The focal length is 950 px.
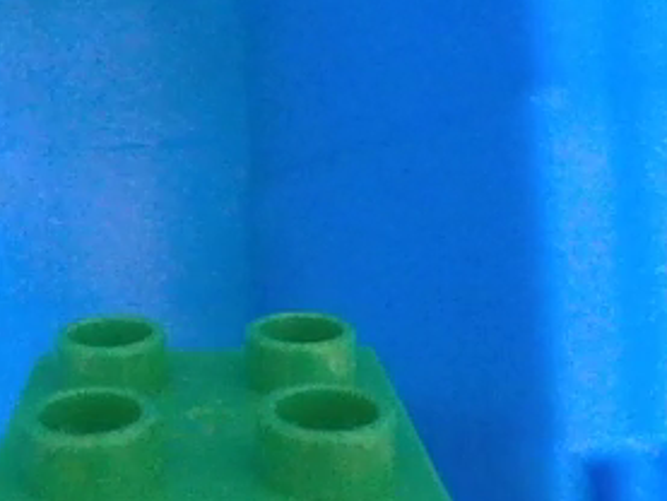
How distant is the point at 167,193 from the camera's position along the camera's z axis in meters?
0.20

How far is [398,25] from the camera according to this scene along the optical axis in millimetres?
140

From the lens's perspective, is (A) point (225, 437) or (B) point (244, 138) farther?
(B) point (244, 138)

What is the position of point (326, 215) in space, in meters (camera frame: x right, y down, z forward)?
(-0.002, -0.006, 0.169)

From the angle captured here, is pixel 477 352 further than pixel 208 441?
Yes

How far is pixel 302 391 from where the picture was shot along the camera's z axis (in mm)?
70

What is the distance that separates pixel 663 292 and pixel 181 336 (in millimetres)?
114

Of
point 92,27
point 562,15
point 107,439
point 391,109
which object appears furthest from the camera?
point 92,27

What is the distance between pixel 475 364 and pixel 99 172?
0.10m

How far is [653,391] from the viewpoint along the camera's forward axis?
0.377 ft

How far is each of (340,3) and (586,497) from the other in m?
0.09

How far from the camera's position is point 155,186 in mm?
202

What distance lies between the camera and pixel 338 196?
6.47 inches

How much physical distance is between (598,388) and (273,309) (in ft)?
0.31

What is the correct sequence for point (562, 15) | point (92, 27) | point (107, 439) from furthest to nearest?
point (92, 27) → point (562, 15) → point (107, 439)

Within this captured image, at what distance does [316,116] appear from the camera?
0.17 meters

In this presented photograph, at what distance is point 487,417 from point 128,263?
10.1cm

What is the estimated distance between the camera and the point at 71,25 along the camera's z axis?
0.644 feet

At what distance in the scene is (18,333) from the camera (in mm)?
191

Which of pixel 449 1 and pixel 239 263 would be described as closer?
pixel 449 1

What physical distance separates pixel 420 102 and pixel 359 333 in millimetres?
42

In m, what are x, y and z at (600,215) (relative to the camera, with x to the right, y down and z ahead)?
(0.030, -0.004, 0.113)

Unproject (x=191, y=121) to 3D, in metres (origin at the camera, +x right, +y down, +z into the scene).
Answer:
(-0.031, -0.028, 0.205)
